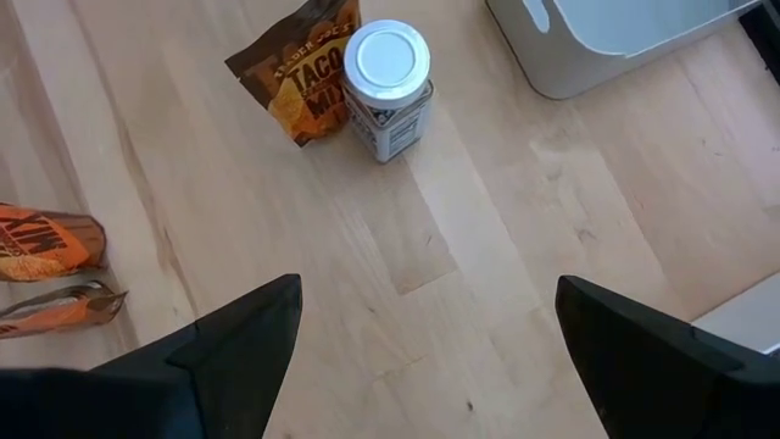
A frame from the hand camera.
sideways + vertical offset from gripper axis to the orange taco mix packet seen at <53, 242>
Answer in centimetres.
22.9 cm to the left and 4.5 cm down
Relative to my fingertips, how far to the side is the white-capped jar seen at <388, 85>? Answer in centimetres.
1.3 cm to the left
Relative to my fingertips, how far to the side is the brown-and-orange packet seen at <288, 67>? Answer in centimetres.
6.7 cm to the left
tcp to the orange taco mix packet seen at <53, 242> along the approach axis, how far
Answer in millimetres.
135 mm
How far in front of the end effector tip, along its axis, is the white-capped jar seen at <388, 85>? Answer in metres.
0.115 m
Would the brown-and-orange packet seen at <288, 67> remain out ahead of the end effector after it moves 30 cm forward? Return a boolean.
false
